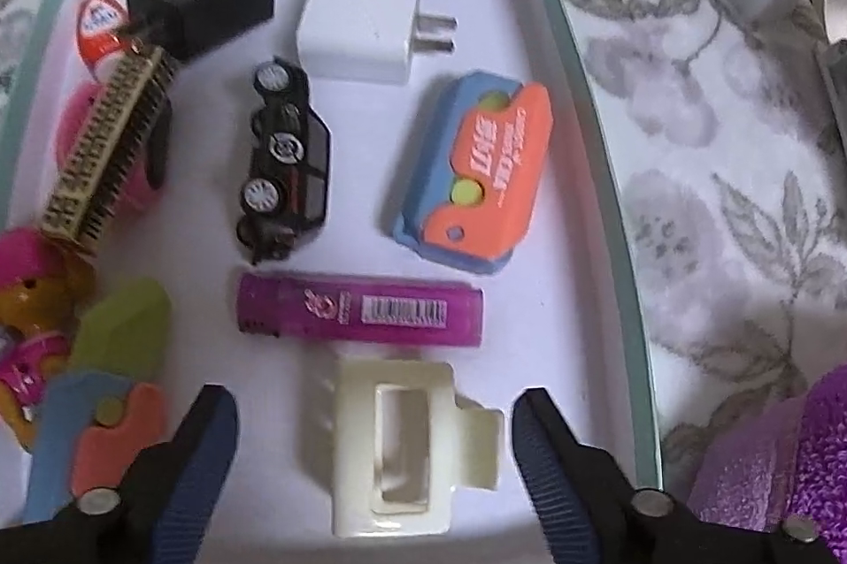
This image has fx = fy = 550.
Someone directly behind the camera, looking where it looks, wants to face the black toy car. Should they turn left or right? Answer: left
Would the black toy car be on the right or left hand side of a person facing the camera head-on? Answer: right
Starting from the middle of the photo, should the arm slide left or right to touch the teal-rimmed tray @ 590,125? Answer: right
